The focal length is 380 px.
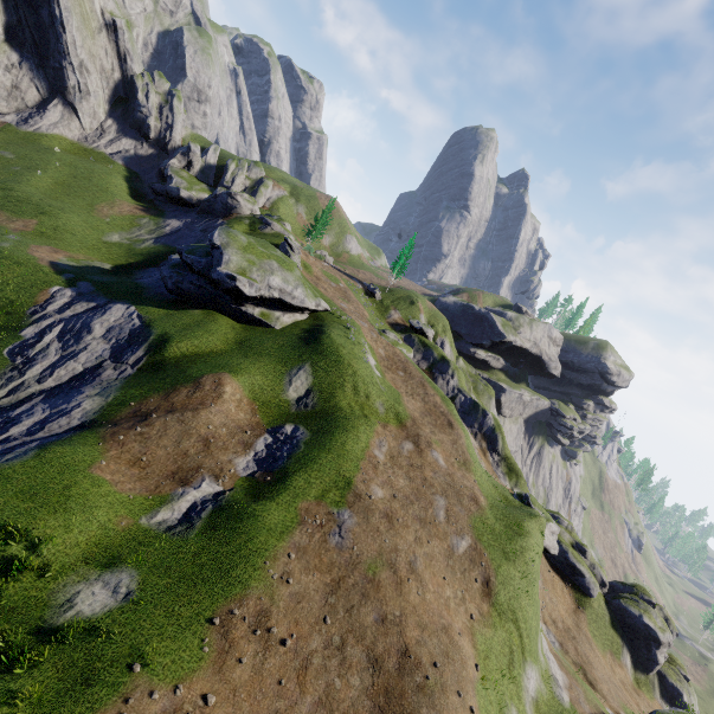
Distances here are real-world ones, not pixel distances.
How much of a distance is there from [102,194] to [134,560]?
5536 cm

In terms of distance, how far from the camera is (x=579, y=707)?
77.8 feet

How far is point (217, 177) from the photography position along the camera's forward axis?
66.7 meters

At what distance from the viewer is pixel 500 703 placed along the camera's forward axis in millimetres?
17580

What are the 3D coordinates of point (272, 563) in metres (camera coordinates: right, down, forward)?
(-3.81, 9.28, 17.13)

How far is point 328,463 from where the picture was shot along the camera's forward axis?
23675 mm

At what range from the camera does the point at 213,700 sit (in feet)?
40.8

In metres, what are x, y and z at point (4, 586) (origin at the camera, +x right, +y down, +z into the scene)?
(-12.51, 8.12, 13.28)

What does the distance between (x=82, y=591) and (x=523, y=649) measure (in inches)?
880

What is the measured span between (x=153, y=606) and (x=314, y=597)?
640 cm

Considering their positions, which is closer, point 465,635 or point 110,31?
point 465,635

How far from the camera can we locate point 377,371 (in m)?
36.8

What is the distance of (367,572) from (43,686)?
488 inches

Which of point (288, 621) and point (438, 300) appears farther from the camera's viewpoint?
point (438, 300)

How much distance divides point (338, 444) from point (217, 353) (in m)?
12.9

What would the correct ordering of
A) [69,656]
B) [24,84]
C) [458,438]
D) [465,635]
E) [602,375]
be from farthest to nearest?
1. [602,375]
2. [24,84]
3. [458,438]
4. [465,635]
5. [69,656]

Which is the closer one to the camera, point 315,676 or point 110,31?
point 315,676

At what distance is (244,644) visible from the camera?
46.5 ft

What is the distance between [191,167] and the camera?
61.5 meters

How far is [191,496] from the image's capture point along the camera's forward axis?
1982cm

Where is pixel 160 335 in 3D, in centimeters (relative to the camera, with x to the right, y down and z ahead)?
(-1585, -176, 3022)

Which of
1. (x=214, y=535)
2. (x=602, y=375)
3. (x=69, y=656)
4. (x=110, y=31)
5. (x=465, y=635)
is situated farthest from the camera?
(x=602, y=375)

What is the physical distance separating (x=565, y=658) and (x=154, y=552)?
103 ft
